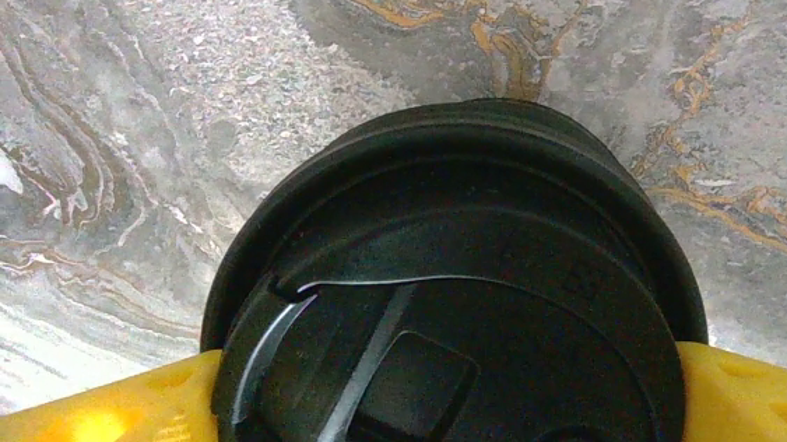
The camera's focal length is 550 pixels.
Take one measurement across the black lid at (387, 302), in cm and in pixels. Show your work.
Real size ~ 8.3 cm
Endpoints: (210, 302), (699, 302)
Size in the image = 699 - 210 = 489 px
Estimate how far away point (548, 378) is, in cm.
8.0
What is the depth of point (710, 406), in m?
0.075
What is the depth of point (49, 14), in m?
0.188
